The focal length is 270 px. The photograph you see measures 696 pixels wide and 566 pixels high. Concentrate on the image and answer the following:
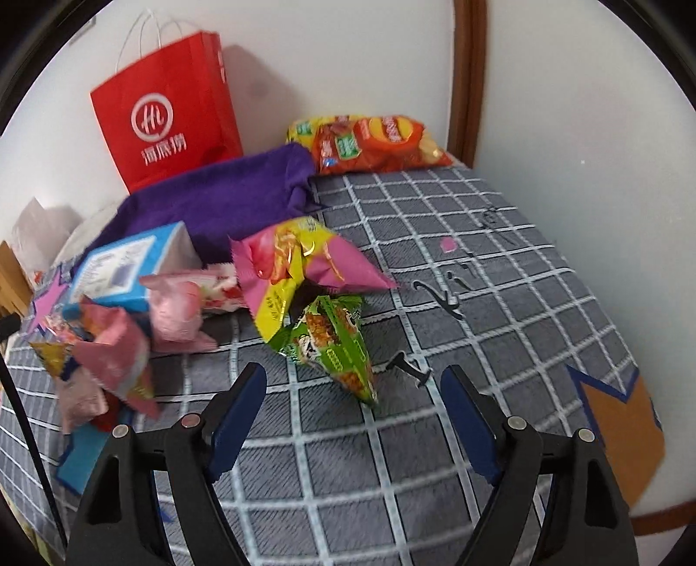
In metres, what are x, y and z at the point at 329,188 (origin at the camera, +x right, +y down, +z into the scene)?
(-0.029, -0.137, 0.319)

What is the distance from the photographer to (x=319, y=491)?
118mm

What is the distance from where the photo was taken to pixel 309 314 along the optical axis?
5.46 inches

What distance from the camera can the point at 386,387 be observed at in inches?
6.25

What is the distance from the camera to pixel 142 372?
5.45 inches

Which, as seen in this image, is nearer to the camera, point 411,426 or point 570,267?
point 411,426

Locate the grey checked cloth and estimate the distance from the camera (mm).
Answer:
[479,261], 226 mm

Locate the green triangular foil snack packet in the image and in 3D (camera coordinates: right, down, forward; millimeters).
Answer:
(337, 348), at (-8, 26, 131)

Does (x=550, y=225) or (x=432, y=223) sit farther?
(x=550, y=225)

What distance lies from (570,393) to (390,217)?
0.237 metres

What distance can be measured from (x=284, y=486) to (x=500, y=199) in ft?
1.261

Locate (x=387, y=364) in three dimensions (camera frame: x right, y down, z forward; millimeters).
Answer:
(22, 44, 170)

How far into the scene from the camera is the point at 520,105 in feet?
1.044

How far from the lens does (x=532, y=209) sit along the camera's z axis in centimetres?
39.3

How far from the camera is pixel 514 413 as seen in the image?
0.137 metres

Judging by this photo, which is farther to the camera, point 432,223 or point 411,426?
point 432,223

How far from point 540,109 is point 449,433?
489 millimetres

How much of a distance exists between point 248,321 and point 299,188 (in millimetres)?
148

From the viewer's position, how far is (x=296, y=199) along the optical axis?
24.8cm
